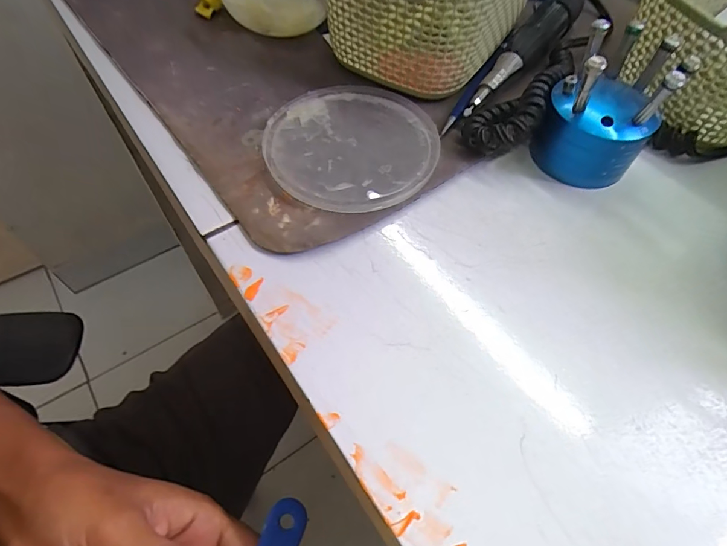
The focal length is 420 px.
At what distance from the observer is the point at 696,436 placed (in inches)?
6.97

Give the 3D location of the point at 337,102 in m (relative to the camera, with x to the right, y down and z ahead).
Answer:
(-0.017, -0.115, 0.283)

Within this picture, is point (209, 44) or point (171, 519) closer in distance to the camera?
point (171, 519)

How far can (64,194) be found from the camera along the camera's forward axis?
0.85 metres

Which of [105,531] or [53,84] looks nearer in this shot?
[105,531]

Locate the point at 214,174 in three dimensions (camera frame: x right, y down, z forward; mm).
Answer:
(-86, -57, 243)

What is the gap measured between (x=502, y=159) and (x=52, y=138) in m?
0.81

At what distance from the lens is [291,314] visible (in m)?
0.20

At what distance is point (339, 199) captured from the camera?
9.18 inches

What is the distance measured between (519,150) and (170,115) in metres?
0.22

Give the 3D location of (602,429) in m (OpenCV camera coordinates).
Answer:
(0.102, 0.067, 0.179)

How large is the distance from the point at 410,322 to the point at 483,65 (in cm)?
20.3

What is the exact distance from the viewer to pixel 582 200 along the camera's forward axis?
247 mm

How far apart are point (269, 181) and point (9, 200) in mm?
897

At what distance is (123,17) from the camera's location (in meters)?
0.35

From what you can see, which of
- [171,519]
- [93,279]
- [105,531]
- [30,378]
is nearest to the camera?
[105,531]

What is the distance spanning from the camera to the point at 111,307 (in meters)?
1.02

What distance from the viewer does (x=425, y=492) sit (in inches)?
6.44

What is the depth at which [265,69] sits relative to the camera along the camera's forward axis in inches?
11.89

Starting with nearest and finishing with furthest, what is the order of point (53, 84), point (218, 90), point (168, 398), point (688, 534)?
point (688, 534) < point (218, 90) < point (168, 398) < point (53, 84)

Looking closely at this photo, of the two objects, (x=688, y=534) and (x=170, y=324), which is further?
(x=170, y=324)

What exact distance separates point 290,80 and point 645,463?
298 mm

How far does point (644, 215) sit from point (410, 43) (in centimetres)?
17.0
